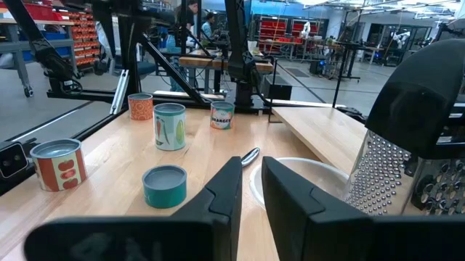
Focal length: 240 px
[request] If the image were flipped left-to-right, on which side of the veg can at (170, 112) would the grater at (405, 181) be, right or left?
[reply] left
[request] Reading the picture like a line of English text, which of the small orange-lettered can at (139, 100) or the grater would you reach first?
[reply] the small orange-lettered can
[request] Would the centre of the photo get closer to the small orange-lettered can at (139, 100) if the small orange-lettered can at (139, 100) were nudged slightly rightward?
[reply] yes
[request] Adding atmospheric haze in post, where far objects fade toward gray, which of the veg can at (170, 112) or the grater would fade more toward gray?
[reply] the veg can
